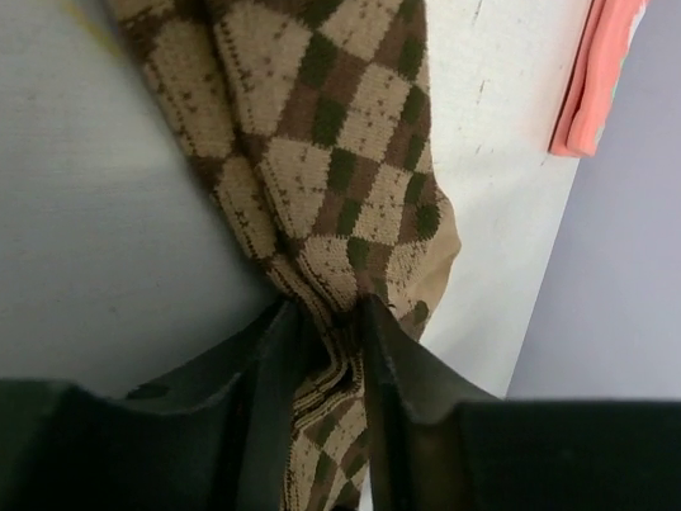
Okay, the point at (548,103) versus the point at (270,453): which one's closer to the camera?
The point at (270,453)
Need to know if the point at (453,176) is further from the camera than the point at (244,10).
Yes
Between the point at (491,66) and the point at (237,476), how far is it?
Around 19.8 centimetres
